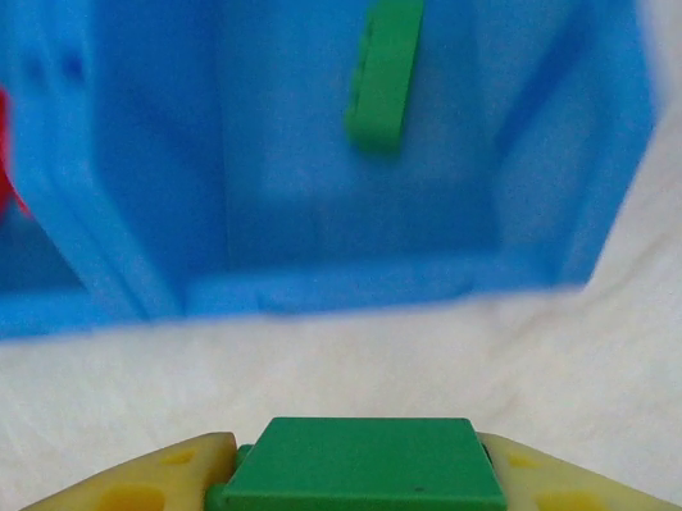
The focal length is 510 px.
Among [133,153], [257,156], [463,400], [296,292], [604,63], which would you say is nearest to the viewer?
[604,63]

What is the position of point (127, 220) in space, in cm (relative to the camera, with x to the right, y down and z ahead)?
(-6.0, -1.0, 14.2)

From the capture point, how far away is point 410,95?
0.238 m

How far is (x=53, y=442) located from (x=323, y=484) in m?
0.223

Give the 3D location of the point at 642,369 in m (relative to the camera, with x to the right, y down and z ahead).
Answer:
(0.132, 0.050, 0.216)

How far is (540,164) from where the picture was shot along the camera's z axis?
0.172m

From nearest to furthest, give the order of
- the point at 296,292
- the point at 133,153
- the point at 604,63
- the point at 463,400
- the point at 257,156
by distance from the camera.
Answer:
the point at 604,63
the point at 133,153
the point at 296,292
the point at 463,400
the point at 257,156

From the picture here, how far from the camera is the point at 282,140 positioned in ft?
0.794

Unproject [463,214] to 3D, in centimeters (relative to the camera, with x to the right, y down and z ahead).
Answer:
(5.6, -1.8, 22.9)

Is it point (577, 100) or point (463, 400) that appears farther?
point (463, 400)

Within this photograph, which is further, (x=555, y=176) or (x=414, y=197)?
(x=414, y=197)

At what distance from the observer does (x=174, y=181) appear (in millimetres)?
180

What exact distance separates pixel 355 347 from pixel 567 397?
0.311ft

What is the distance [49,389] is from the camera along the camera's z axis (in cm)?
23.4

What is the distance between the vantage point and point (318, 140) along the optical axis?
0.241m

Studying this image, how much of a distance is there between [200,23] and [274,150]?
0.208 feet

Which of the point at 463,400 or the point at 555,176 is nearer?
the point at 555,176

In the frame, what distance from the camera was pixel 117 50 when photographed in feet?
0.485

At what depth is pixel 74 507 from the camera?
6.4 cm

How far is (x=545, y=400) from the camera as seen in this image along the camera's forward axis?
0.217 meters

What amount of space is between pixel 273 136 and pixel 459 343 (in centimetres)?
13.0

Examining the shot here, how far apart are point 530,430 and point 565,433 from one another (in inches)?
0.60

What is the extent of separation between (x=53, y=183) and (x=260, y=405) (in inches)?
5.32
